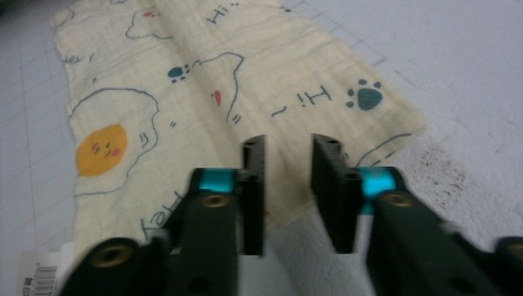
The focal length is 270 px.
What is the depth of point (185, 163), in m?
0.146
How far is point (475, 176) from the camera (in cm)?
11.1
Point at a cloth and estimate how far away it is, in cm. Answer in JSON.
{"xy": [200, 74], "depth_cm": 17.3}
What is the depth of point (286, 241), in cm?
11.5
